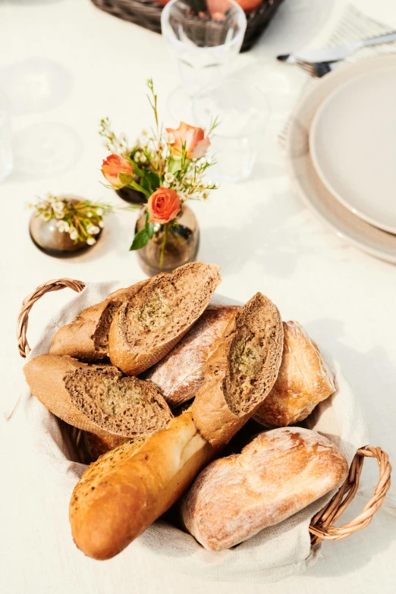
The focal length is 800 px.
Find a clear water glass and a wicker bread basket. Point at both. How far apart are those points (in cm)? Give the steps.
Clear water glass: pixel (234, 127), depth ≈ 96.8 cm
Wicker bread basket: pixel (320, 518), depth ≈ 68.6 cm
Gap across the image ≈ 40.0 cm
Depth gap = 96.8 - 68.6 = 28.2 cm
Distance = sqrt(gap across the image^2 + depth gap^2) = sqrt(40.0^2 + 28.2^2) = 48.9 cm
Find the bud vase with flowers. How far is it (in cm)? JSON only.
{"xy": [162, 187], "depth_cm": 73.6}
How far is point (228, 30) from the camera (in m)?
0.941
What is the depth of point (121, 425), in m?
0.738
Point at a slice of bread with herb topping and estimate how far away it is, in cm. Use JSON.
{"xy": [160, 316], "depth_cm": 77.5}
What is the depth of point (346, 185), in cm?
91.1
